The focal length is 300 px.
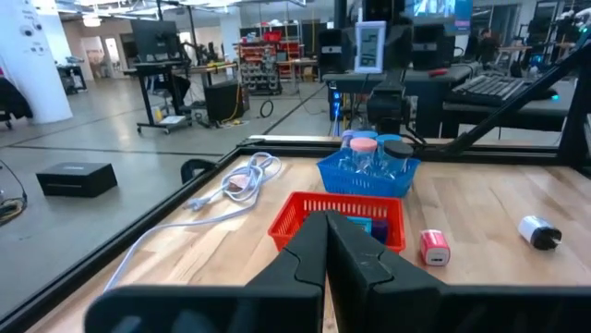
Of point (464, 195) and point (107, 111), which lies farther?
point (107, 111)

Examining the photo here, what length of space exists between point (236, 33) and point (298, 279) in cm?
550.2

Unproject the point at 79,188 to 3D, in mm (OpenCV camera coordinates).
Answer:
(-1932, 167, 2622)

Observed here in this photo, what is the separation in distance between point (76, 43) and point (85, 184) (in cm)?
398.5

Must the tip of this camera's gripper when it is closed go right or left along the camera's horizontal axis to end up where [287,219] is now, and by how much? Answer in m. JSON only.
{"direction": "left", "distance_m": 0.024}

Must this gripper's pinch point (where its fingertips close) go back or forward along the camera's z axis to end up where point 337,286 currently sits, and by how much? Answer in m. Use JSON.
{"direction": "back", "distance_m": 0.025}

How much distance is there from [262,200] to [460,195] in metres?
0.348

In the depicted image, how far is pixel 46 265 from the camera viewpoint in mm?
1763

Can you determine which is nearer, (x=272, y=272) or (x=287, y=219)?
(x=272, y=272)

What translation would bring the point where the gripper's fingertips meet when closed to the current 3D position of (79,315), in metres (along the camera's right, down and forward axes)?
(-0.248, 0.140, 0.212)

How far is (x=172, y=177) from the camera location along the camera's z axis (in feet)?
9.470

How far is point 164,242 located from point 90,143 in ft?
14.655

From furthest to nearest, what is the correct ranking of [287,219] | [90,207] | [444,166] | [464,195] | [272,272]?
[90,207], [444,166], [464,195], [287,219], [272,272]

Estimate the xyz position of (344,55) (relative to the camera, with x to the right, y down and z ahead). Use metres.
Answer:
(0.072, -0.175, 0.458)

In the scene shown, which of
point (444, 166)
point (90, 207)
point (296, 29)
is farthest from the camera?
point (296, 29)

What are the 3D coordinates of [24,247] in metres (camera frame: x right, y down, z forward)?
(-1.809, 0.516, 1.957)

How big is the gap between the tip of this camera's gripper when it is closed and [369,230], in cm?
27.5

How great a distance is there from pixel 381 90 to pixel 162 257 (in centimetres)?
51.6

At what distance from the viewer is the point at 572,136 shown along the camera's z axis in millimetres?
585

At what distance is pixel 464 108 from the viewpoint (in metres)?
0.885

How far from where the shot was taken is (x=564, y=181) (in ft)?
1.781

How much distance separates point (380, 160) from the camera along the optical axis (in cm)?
47.4

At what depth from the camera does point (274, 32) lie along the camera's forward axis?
4866mm

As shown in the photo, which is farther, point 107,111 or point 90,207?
point 107,111

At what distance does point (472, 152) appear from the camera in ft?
2.170

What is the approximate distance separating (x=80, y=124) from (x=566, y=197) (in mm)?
6178

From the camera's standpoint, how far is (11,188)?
2858 mm
